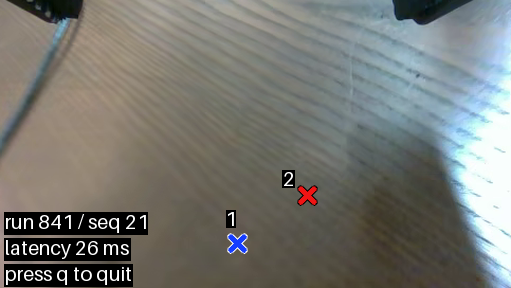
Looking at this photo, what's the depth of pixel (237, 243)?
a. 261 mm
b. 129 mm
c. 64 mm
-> b
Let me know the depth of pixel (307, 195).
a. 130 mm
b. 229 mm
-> a
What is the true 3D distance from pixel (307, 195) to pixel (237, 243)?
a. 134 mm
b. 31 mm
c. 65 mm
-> b
